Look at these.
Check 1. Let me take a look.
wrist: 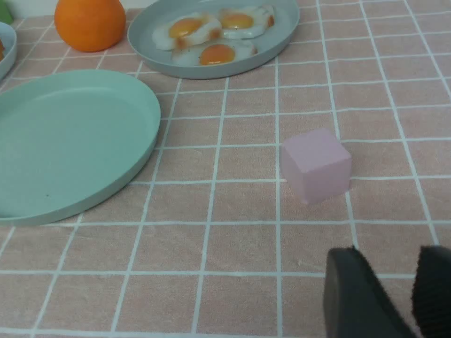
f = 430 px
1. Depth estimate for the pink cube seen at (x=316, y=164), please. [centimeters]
27.3
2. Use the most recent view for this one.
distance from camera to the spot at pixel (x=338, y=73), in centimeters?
40.3
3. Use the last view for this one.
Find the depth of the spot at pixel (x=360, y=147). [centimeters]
32.8
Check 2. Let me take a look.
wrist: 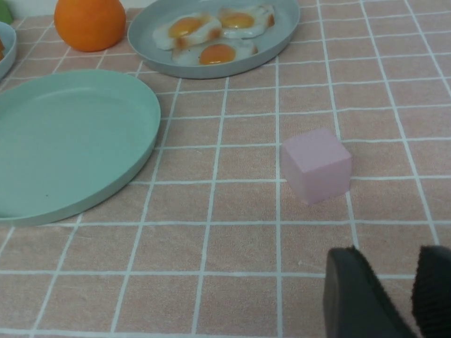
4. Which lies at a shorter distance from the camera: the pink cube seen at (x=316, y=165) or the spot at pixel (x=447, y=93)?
pink cube seen at (x=316, y=165)
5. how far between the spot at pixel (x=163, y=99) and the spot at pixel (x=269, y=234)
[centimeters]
18.8
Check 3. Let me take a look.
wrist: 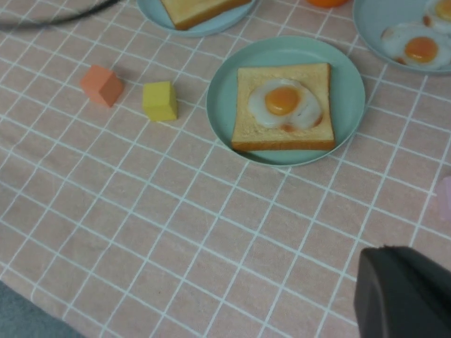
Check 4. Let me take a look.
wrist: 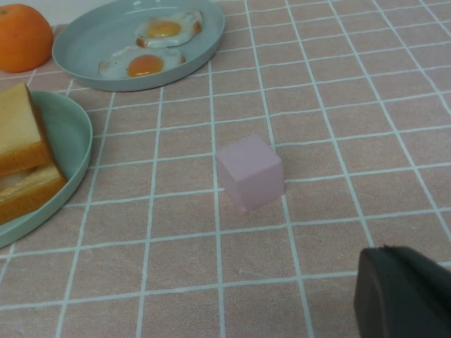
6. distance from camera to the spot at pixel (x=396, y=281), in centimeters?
9.3
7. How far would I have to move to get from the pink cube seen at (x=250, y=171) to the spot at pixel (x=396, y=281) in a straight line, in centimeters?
18.2
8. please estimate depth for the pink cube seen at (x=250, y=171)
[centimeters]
27.3
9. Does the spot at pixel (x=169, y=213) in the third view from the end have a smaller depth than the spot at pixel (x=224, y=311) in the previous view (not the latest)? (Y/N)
Y.
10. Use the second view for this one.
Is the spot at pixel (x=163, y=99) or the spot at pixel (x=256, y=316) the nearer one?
spot at pixel (x=256, y=316)
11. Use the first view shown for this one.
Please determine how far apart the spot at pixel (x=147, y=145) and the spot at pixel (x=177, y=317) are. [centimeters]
13.8
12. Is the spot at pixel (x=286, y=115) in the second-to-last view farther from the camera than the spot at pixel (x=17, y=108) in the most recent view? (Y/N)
Y.
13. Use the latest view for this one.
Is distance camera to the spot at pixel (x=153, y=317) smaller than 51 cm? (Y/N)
Y.
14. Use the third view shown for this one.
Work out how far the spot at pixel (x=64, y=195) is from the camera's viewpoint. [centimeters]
51.6
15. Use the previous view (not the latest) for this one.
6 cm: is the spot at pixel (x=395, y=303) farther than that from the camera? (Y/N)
Y.
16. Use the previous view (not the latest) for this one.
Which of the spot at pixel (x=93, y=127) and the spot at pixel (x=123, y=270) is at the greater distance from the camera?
spot at pixel (x=93, y=127)
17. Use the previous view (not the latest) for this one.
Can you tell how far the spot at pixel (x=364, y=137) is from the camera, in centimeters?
49.4
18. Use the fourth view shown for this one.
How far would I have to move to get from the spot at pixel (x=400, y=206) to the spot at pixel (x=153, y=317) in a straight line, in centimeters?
17.2
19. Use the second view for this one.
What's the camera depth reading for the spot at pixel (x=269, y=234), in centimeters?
27.9
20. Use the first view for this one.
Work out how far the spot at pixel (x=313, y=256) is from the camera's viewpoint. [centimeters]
26.4
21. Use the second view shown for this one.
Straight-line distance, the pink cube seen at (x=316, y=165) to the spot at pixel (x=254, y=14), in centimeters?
27.2
